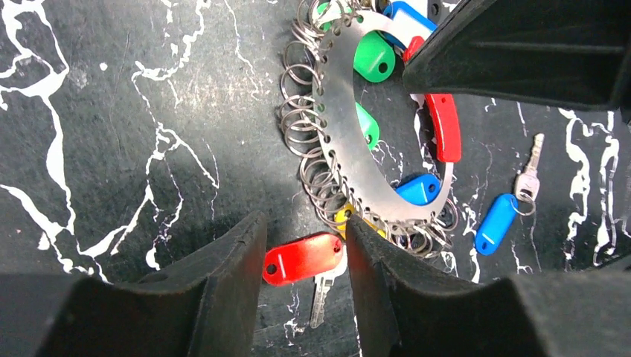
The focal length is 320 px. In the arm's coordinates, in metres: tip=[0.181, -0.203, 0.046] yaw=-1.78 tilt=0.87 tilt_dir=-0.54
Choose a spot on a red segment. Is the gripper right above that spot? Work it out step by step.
Red segment: pixel (296, 260)
Where the gripper would land: (284, 209)
Error right in the image: about 0.006 m
Error up in the image: about -0.028 m
Image right, in the arm's axes = (cos(yaw), sin(yaw)) = (cos(-1.78), sin(-1.78)) = (-0.208, -0.978)
Image up, in the arm's axes = (-sin(yaw), cos(yaw)) = (0.978, -0.208)
Move = error right * image right + error up * image up = 0.006 * (-0.208, -0.978) + (-0.028) * (0.978, -0.208) = (-0.029, 0.000) m
Goal = tip + move = (0.181, -0.203) + (-0.029, 0.000) = (0.152, -0.203) m
Distance to move = sqrt((-0.029)^2 + 0.000^2) = 0.029 m
Lined up (within 0.02 m)? 0.029 >= 0.02, so no
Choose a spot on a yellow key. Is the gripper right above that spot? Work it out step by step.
Yellow key: pixel (338, 217)
Where the gripper would land: (284, 209)
Error right in the image: about 0.032 m
Error up in the image: about -0.006 m
Image right, in the arm's axes = (cos(yaw), sin(yaw)) = (cos(-1.78), sin(-1.78)) = (-0.208, -0.978)
Image up, in the arm's axes = (-sin(yaw), cos(yaw)) = (0.978, -0.208)
Move = error right * image right + error up * image up = 0.032 * (-0.208, -0.978) + (-0.006) * (0.978, -0.208) = (-0.013, -0.030) m
Goal = tip + move = (0.181, -0.203) + (-0.013, -0.030) = (0.168, -0.233) m
Distance to move = sqrt((-0.013)^2 + (-0.030)^2) = 0.033 m
Lined up (within 0.02 m)? 0.033 >= 0.02, so no
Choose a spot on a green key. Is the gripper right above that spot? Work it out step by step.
Green key: pixel (373, 63)
Where the gripper would land: (284, 209)
Error right in the image: about 0.050 m
Error up in the image: about 0.082 m
Image right, in the arm's axes = (cos(yaw), sin(yaw)) = (cos(-1.78), sin(-1.78)) = (-0.208, -0.978)
Image up, in the arm's axes = (-sin(yaw), cos(yaw)) = (0.978, -0.208)
Move = error right * image right + error up * image up = 0.050 * (-0.208, -0.978) + 0.082 * (0.978, -0.208) = (0.070, -0.066) m
Goal = tip + move = (0.181, -0.203) + (0.070, -0.066) = (0.251, -0.269) m
Distance to move = sqrt(0.070^2 + (-0.066)^2) = 0.096 m
Lined up (within 0.02 m)? 0.096 >= 0.02, so no
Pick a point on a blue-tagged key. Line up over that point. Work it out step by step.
Blue-tagged key: pixel (502, 212)
Where the gripper would land: (284, 209)
Error right in the image: about 0.162 m
Error up in the image: about -0.010 m
Image right, in the arm's axes = (cos(yaw), sin(yaw)) = (cos(-1.78), sin(-1.78)) = (-0.208, -0.978)
Image up, in the arm's axes = (-sin(yaw), cos(yaw)) = (0.978, -0.208)
Move = error right * image right + error up * image up = 0.162 * (-0.208, -0.978) + (-0.010) * (0.978, -0.208) = (-0.043, -0.156) m
Goal = tip + move = (0.181, -0.203) + (-0.043, -0.156) = (0.138, -0.359) m
Distance to move = sqrt((-0.043)^2 + (-0.156)^2) = 0.162 m
Lined up before moving (within 0.02 m)? 0.162 >= 0.02, so no
